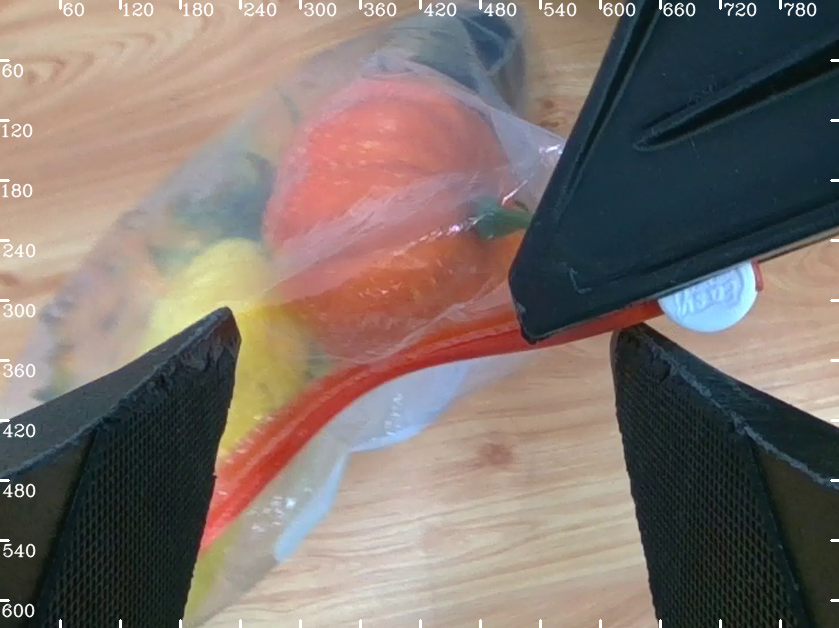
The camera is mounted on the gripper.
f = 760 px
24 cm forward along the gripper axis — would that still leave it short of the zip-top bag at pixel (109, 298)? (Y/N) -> N
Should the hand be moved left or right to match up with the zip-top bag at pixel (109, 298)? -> Left
